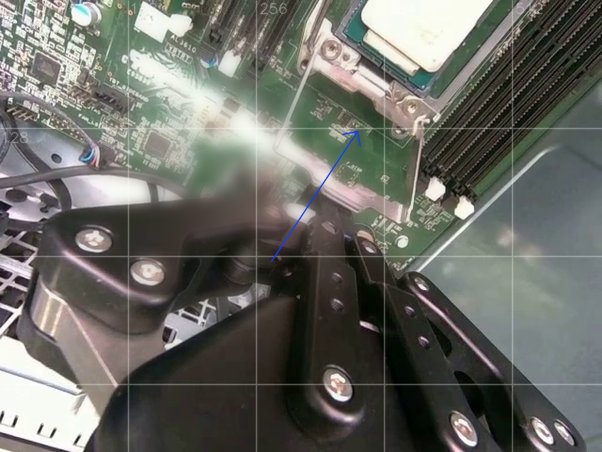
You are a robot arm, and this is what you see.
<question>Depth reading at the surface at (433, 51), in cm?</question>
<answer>It's 15.9cm away.</answer>
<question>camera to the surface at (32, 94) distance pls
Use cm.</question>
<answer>Approximately 17.9cm.</answer>
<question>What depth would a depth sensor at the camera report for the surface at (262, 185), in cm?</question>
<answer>Approximately 19.3cm.</answer>
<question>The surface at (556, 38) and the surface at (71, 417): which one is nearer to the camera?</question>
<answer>Going with the surface at (556, 38).</answer>
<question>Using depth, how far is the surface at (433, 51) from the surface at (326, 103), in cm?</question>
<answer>Around 5.1cm.</answer>
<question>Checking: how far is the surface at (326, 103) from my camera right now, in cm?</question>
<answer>Somewhere near 18.0cm.</answer>
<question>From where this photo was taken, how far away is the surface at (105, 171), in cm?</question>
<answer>I'd say 19.2cm.</answer>
